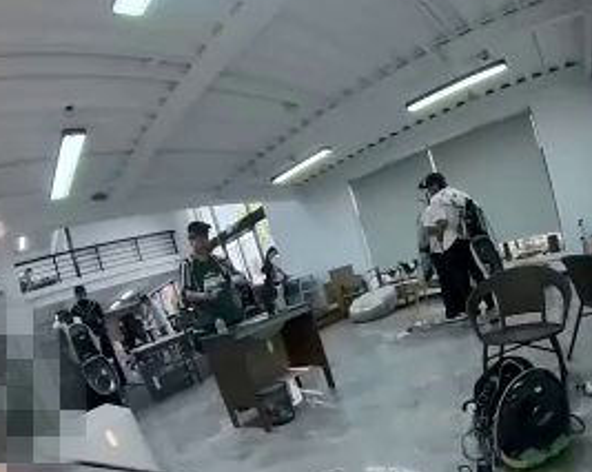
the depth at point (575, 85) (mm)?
3760 mm
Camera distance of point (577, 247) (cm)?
388.2 cm
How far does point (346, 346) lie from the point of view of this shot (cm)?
393.0 cm
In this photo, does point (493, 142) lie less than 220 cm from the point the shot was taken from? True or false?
False
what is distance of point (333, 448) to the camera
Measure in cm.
156.4 cm
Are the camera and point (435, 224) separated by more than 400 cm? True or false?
False
